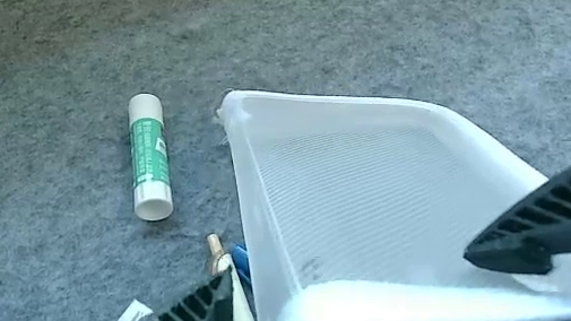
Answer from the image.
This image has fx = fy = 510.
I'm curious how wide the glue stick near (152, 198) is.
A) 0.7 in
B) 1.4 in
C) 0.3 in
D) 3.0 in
A
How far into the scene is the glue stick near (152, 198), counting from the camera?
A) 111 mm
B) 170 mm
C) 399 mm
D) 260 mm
D
